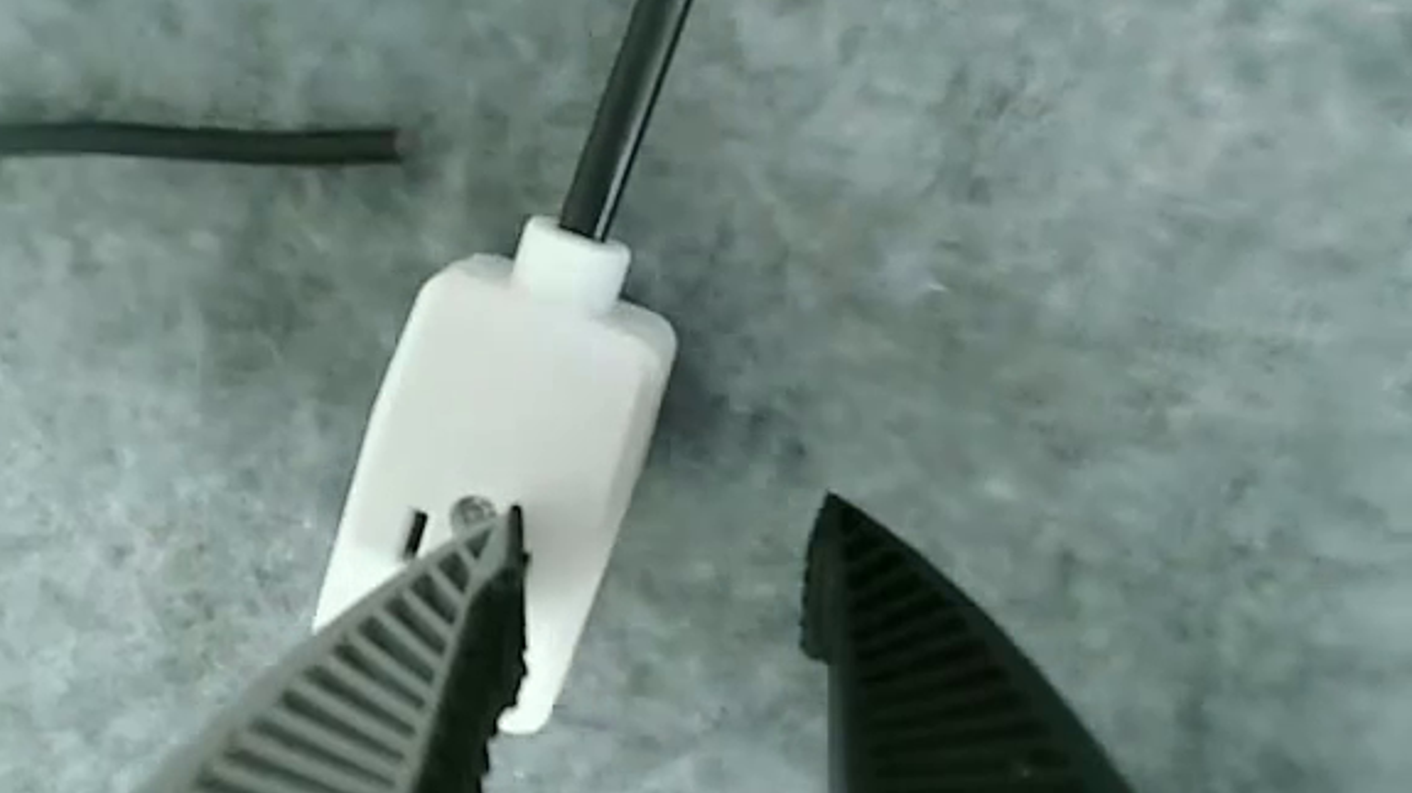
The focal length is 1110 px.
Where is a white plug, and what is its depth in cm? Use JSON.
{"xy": [524, 386], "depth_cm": 12.2}
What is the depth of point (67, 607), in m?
0.155
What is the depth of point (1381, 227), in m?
0.122
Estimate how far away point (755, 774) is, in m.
0.150
